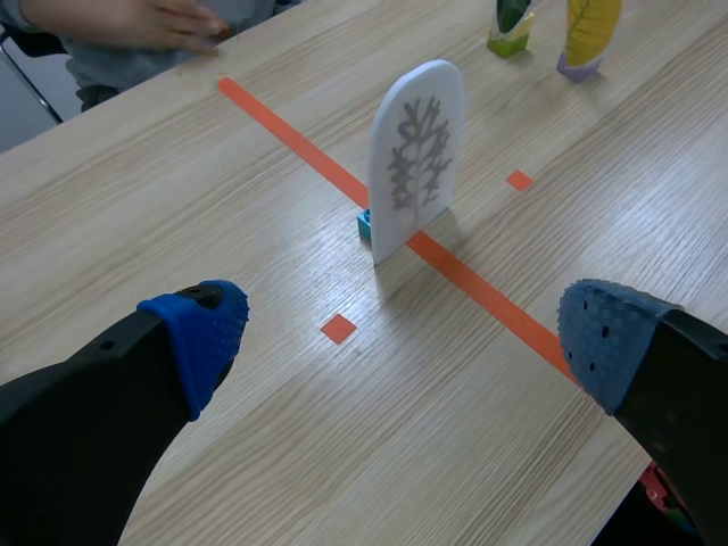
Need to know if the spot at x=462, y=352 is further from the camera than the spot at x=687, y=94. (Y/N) N
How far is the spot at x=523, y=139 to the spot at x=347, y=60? They're about 21.7 cm apart.
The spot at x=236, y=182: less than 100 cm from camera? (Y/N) Y
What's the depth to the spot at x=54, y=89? The spot at x=54, y=89 sits about 74.7 cm away.
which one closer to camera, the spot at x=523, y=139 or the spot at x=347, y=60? Pretty sure it's the spot at x=523, y=139.
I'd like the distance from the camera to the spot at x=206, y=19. It's 52.8 cm away.
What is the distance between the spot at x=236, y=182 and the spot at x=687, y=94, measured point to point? Just about 46.2 cm.
